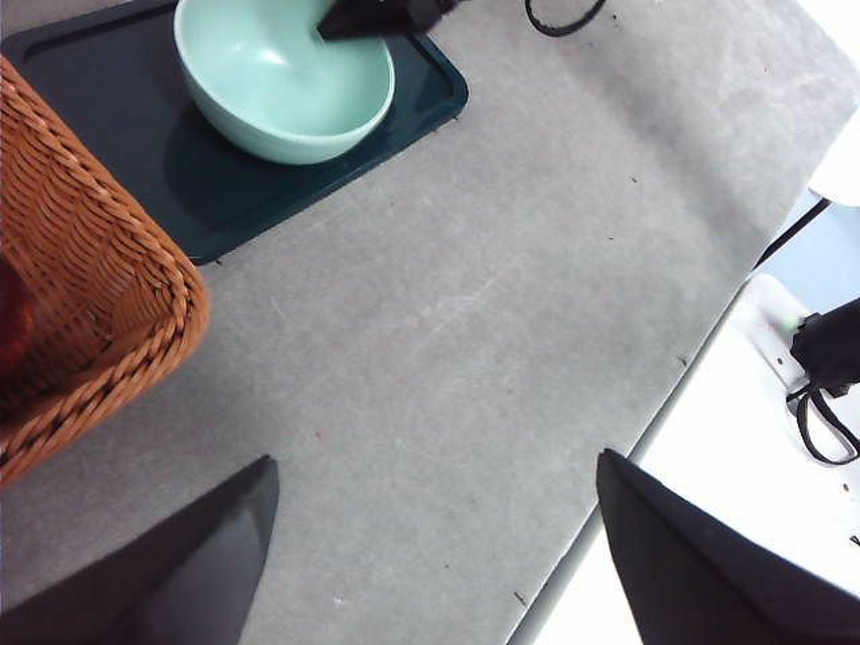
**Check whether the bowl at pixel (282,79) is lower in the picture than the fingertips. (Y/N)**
N.

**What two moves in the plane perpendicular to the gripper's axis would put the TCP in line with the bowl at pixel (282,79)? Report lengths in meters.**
It's 0.103 m to the left and 0.080 m up in the gripper's frame.

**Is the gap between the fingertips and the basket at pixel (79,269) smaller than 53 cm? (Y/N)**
Y.

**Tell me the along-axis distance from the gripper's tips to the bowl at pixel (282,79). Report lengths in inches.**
That'd be 12.7 in.

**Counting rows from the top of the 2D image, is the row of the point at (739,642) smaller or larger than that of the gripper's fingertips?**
The row number is larger for the point at (739,642).

